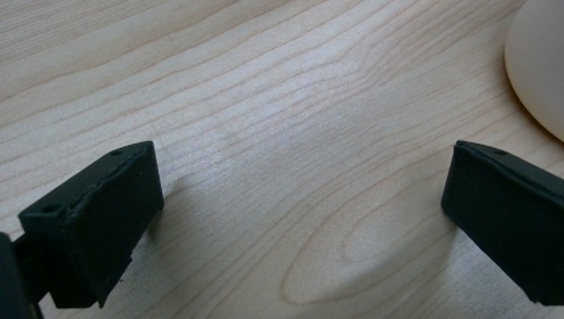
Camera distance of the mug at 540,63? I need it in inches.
Approximately 4.4 in.
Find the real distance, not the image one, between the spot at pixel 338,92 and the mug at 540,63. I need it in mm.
Approximately 79 mm.
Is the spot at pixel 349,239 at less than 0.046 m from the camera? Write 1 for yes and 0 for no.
0
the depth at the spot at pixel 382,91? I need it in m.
Approximately 0.112 m.
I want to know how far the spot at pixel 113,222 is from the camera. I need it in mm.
Approximately 63 mm.
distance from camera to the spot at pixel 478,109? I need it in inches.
Approximately 4.3 in.
